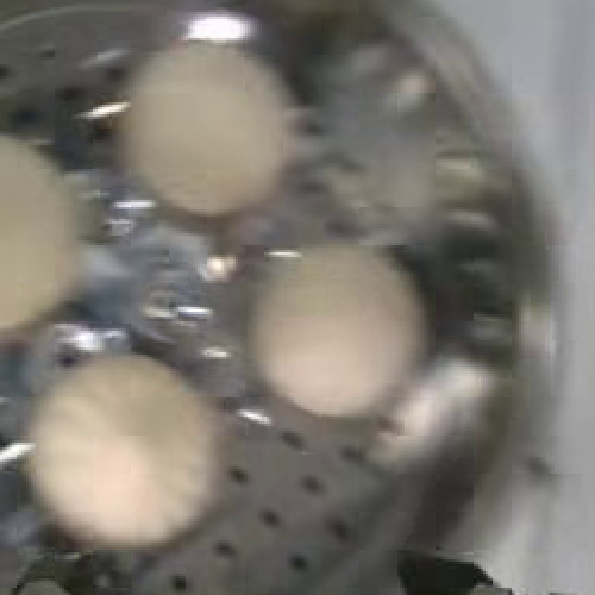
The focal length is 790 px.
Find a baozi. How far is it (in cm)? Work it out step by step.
Position in the image: (124, 448)
Opposite edges: (123, 355), (123, 548)
Size in the image = 548 - 355 = 193 px
True size: about 7.7 cm
Distance from the camera = focal length * true size / size in the image = 790 * 7.7 / 193 = 31.5 cm
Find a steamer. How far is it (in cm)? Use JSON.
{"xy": [470, 227], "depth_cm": 33.6}
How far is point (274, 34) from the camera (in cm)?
35.6
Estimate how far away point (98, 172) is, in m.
0.349
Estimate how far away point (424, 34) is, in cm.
33.0
